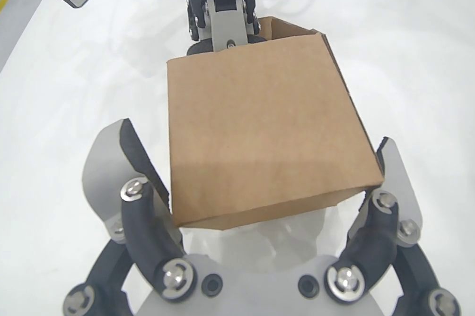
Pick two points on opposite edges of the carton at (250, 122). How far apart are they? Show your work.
Real span ≈ 8.3 cm
Endpoints: (169, 140), (351, 100)
Span in the image = √((351 - 169)² + (140 - 100)²) = 186 px
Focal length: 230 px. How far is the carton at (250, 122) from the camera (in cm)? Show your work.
Distance = focal length × real span / span in the image = 230 × 8.3 / 186 = 10.3 cm
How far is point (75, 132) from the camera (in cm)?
19.1
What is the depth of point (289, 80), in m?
0.106
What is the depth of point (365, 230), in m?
0.074
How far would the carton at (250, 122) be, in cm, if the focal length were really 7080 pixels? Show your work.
Distance = focal length × real span / span in the image = 7080 × 8.3 / 186 = 315.9 cm
